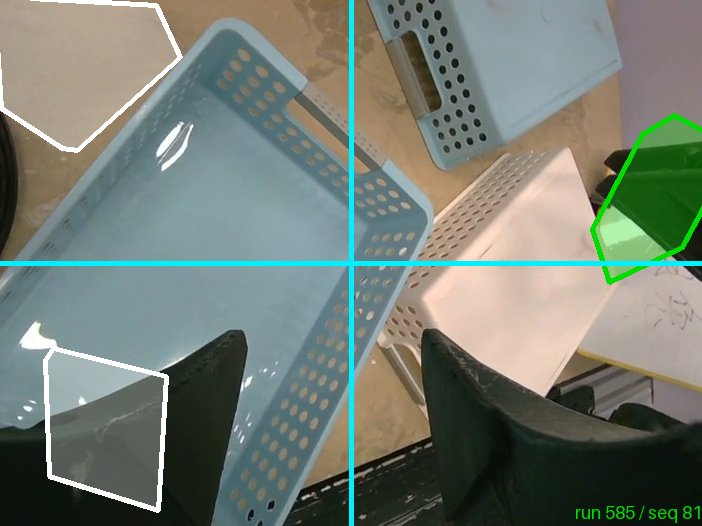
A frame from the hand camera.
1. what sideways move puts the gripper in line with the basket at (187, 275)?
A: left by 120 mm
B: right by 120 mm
A
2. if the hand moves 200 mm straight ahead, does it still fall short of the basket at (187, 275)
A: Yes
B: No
B
